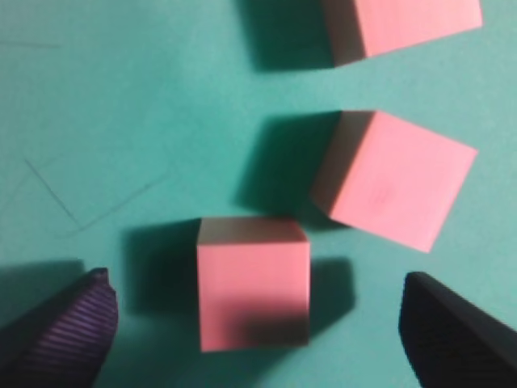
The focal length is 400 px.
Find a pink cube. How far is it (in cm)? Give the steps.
Pixel: (390, 178)
Edges: (327, 153), (452, 203)
Apparent span = √((452 − 327)² + (203 − 153)²) = 135 px
Physical span ≈ 3.8 cm
Depth = focal length × physical span / apparent span = 400 × 3.8 / 135 = 11.3 cm
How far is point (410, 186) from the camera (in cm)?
10.5
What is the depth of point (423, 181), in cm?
10.5
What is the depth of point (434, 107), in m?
0.13
